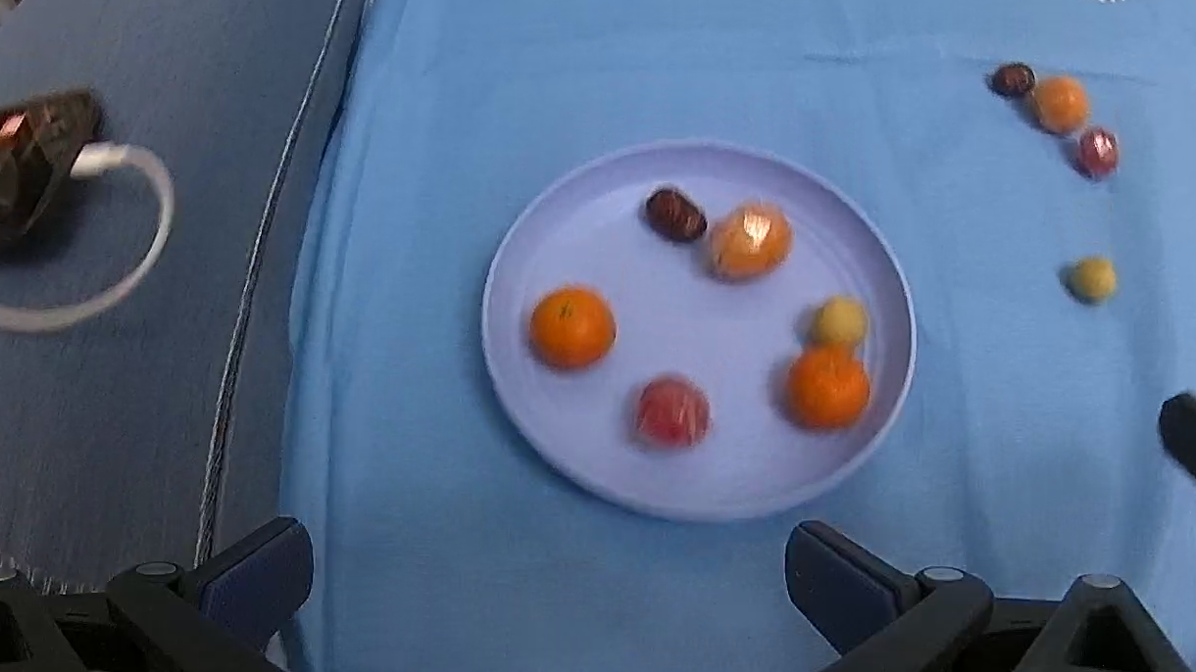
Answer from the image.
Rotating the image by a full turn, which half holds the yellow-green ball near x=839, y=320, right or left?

Right

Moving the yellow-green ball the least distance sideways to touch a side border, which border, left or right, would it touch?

Right

